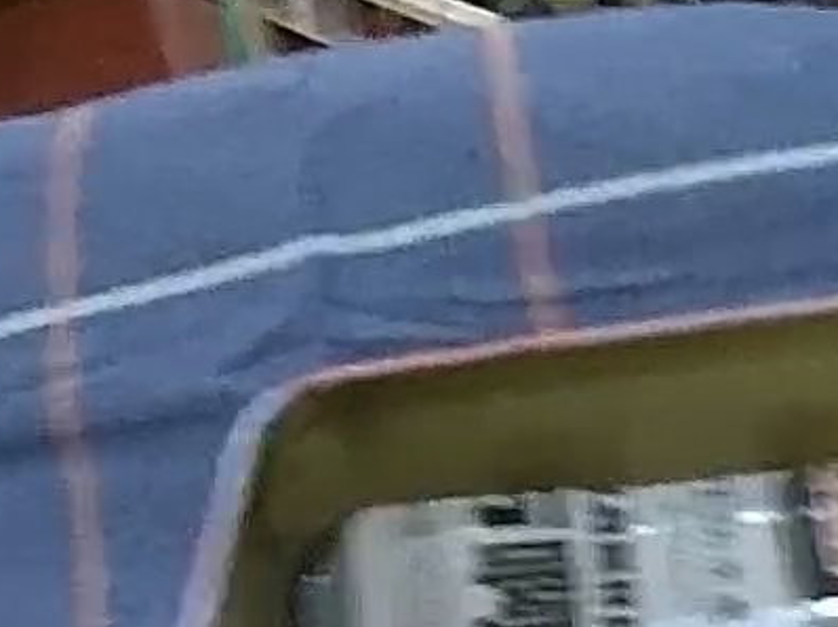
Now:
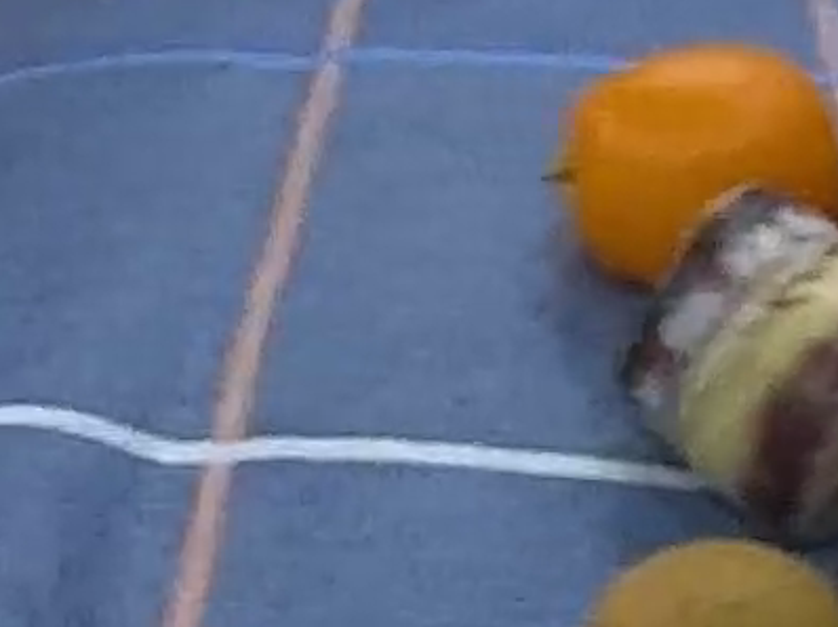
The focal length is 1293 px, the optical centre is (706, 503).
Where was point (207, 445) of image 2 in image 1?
out of view
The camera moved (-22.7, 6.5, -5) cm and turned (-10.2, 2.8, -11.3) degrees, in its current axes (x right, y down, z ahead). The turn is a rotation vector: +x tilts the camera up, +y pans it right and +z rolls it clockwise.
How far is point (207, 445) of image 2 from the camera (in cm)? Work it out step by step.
Match in image 1: out of view, so can't triangulate
Depth by eye ≈ 15.2 cm
